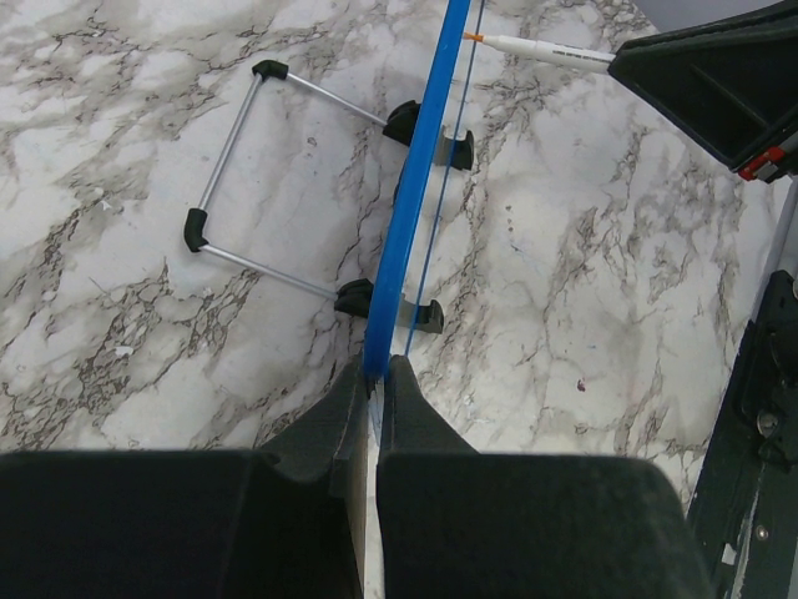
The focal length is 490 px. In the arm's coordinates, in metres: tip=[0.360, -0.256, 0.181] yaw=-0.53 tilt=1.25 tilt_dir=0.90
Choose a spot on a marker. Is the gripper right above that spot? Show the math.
Marker: pixel (550, 53)
Where the gripper would land: (285, 422)
Gap right in the picture ≈ 0.099 m
Gap up in the picture ≈ 0.182 m
Picture right, in the arm's axes = (cos(yaw), sin(yaw)) = (cos(-0.53), sin(-0.53)) = (0.863, -0.506)
Picture up, in the arm's axes = (-sin(yaw), cos(yaw)) = (0.506, 0.863)
Move = gap right × picture right + gap up × picture up = 0.099 × (0.863, -0.506) + 0.182 × (0.506, 0.863) = (0.178, 0.107) m
Goal = tip + move = (0.360, -0.256) + (0.178, 0.107) = (0.538, -0.149) m
Distance to move = √(0.178² + 0.107²) = 0.208 m
Lined up (within 0.02 m)? 0.208 ≥ 0.02, so no
